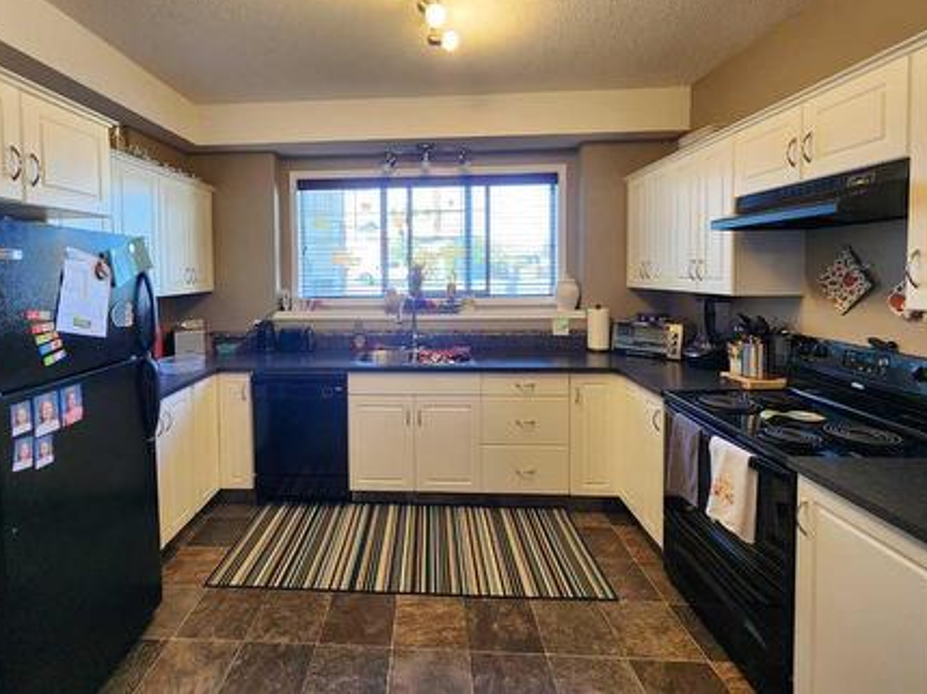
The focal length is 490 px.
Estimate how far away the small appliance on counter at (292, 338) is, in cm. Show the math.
Edge pixels: (275, 340), (313, 340)
Real size ~ 27.5 cm
Size in pixels = 313 - 275 = 38 px
Depth = focal length * real size / size in pixels = 490 * 27.5 / 38 = 354.6 cm
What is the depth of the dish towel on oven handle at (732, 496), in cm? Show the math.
Edge pixels: (711, 437), (751, 543)
Real size ~ 38.8 cm
Size in pixels = sqrt((751 - 711)**2 + (543 - 437)**2) = 113 px
Depth = focal length * real size / size in pixels = 490 * 38.8 / 113 = 168.2 cm
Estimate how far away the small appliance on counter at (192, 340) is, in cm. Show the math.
Edge pixels: (189, 319), (189, 356)
Real size ~ 25.8 cm
Size in pixels = 356 - 319 = 37 px
Depth = focal length * real size / size in pixels = 490 * 25.8 / 37 = 341.7 cm
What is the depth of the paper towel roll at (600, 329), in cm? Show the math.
Edge pixels: (598, 305), (598, 352)
Real size ~ 31.9 cm
Size in pixels = 352 - 305 = 47 px
Depth = focal length * real size / size in pixels = 490 * 31.9 / 47 = 332.6 cm
